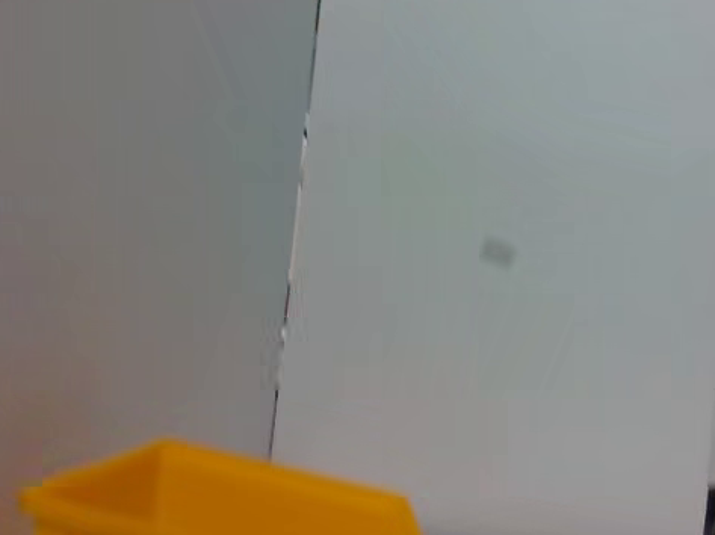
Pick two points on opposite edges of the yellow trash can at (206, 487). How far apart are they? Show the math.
Real size ≈ 20.2 cm
Opposite edges: (30, 487), (371, 487)
Size in pixels = 371 - 30 = 341 px
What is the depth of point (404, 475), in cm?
86.4
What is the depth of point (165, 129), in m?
0.684
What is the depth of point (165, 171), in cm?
68.8
